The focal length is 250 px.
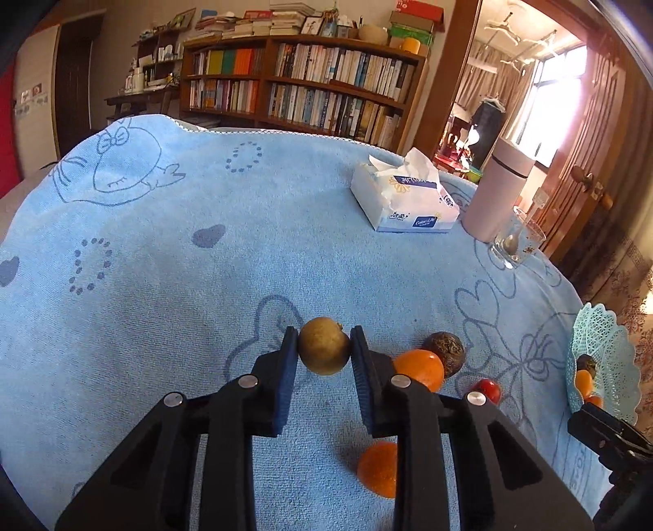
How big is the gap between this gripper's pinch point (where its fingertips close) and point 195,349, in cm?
9.1

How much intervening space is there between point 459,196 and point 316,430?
17.27 inches

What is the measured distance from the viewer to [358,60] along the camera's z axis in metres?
0.896

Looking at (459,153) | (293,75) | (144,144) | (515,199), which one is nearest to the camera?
(144,144)

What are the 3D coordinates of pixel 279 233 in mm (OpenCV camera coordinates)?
(-43, -35, 240)

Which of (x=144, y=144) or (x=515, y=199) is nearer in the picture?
(x=144, y=144)

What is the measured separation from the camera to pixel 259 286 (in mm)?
195

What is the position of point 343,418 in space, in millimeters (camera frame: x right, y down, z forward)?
(12, 96, 142)

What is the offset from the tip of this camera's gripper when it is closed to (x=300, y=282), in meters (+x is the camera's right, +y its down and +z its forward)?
(-0.019, -0.024, 0.077)

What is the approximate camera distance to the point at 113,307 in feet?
0.474

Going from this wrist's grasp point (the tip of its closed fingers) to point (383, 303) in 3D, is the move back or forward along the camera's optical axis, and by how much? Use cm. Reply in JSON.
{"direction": "forward", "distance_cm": 8.2}

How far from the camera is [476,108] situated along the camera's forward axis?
10.659 ft

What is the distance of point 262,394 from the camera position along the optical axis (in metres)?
0.070

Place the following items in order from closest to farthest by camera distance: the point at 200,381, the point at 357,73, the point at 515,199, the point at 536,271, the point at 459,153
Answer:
the point at 200,381 < the point at 515,199 < the point at 536,271 < the point at 357,73 < the point at 459,153

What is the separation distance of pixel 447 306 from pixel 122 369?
28.2 centimetres

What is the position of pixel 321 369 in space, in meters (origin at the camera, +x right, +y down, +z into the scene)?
(-0.001, 0.049, 0.119)

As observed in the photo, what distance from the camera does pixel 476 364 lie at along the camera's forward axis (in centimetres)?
18.5

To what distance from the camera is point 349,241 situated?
0.256 meters

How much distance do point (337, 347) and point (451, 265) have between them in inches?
8.39

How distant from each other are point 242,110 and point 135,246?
1.533 m

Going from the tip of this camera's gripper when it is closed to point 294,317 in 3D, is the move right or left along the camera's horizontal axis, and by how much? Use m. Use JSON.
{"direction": "left", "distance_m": 0.022}

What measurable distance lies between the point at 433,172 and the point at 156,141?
0.392m

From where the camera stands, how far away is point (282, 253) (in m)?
0.223

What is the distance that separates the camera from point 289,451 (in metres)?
0.120

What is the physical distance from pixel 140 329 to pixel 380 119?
1245mm

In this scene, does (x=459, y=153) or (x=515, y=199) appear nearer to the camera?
(x=515, y=199)
